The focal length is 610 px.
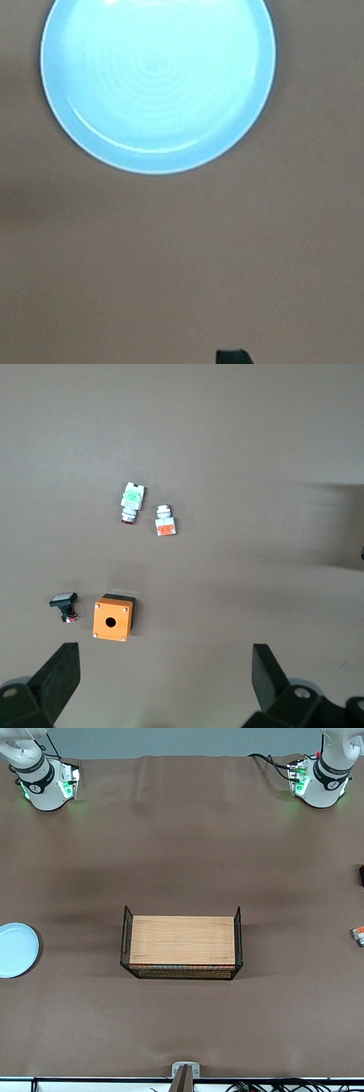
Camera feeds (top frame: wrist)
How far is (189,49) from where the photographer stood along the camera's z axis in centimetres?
49.1

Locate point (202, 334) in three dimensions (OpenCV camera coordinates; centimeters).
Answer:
(1.6, 13.7, 57.0)

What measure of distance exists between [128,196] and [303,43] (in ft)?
0.62

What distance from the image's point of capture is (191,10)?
1.580 feet

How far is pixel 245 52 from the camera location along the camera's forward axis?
1.625 ft

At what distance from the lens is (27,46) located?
47.6 centimetres

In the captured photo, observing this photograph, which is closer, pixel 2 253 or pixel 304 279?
pixel 2 253

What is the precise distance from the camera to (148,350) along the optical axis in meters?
0.57

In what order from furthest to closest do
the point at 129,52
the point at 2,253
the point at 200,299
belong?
the point at 200,299 > the point at 2,253 > the point at 129,52

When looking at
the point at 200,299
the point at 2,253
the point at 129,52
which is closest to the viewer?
the point at 129,52

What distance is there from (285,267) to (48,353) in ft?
0.74

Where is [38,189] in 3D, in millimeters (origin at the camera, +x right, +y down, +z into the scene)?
(-123, 7, 511)

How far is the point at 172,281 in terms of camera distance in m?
0.55

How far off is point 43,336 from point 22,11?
288 millimetres

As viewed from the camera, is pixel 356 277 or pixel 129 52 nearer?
pixel 129 52

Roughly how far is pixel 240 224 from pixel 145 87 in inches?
5.75

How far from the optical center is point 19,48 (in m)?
0.48

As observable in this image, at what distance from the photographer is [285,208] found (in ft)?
1.79

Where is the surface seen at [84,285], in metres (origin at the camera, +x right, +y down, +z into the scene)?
(-0.088, 0.092, 0.541)

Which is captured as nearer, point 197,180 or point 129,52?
point 129,52

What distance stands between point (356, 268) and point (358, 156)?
102 mm

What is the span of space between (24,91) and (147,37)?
110 millimetres

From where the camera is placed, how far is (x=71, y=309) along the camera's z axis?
546 millimetres
